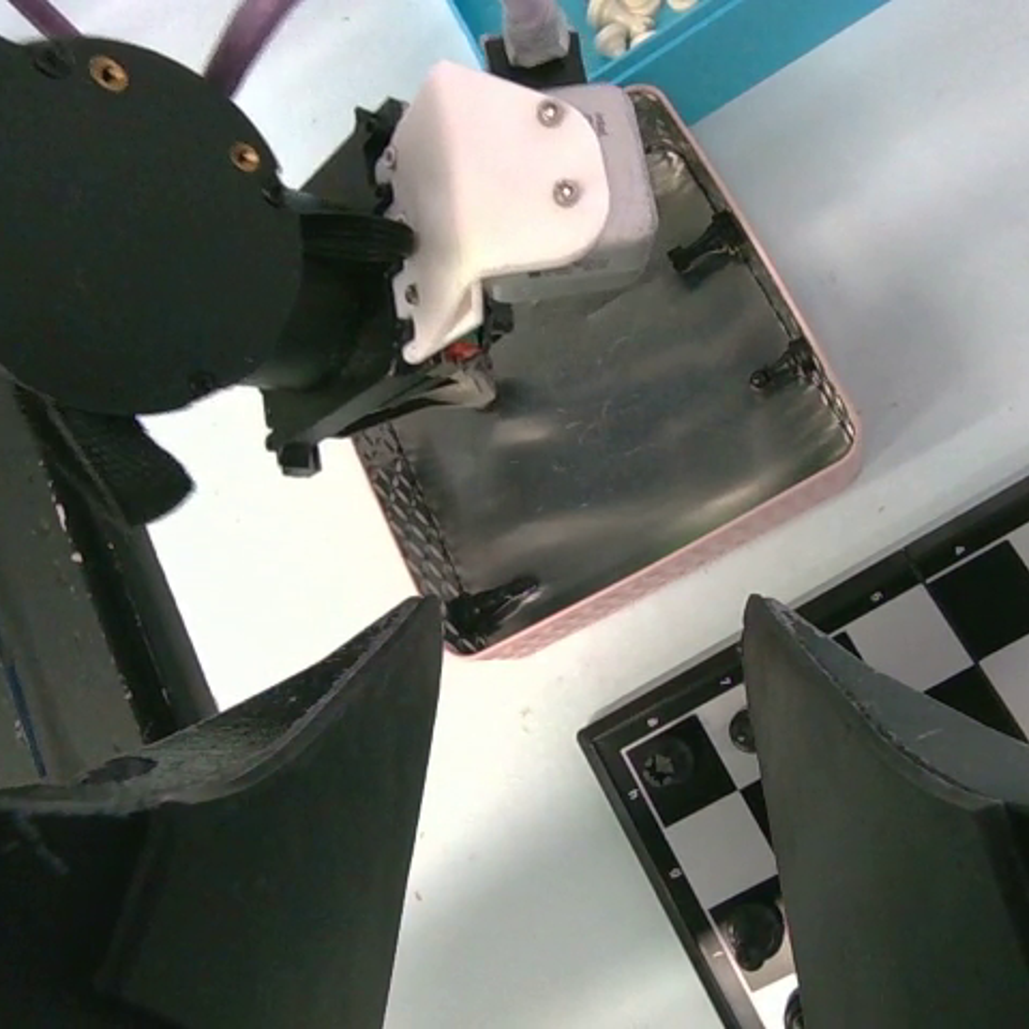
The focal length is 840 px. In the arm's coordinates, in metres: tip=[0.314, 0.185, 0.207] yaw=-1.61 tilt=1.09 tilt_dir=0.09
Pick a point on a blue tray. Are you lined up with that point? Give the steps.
Blue tray: pixel (712, 52)
Spot straight below the gripper: (712, 647)
Offset right in the image ≈ 0.013 m
Offset up in the image ≈ 0.227 m
Image right, in the arm's axes = (cos(yaw), sin(yaw)) = (cos(-1.61), sin(-1.61)) = (-0.039, -0.999)
Image up, in the arm's axes = (-sin(yaw), cos(yaw)) = (0.999, -0.039)
Move = offset right × image right + offset up × image up = 0.013 × (-0.039, -0.999) + 0.227 × (0.999, -0.039) = (0.226, -0.022) m
Goal = tip + move = (0.314, 0.185) + (0.226, -0.022) = (0.540, 0.163) m
Distance to move = √(0.226² + (-0.022)²) = 0.227 m
Lined up (within 0.02 m)? 0.227 ≥ 0.02, so no
